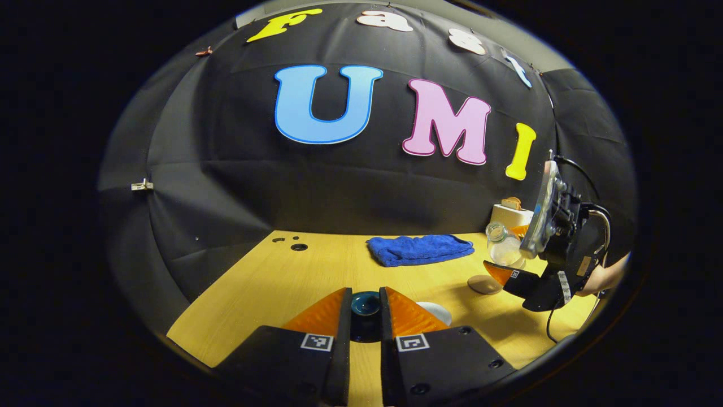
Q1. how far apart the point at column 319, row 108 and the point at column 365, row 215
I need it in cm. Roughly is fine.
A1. Somewhere around 43cm.

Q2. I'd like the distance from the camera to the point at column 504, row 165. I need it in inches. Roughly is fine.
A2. It's about 23in away.

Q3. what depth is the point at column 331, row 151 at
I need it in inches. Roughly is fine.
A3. 20in.

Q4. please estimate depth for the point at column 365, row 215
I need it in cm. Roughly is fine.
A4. 62cm from the camera.

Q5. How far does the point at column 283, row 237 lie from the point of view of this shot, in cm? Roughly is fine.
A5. Somewhere near 59cm.

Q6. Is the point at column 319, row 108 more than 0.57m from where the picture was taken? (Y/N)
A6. N

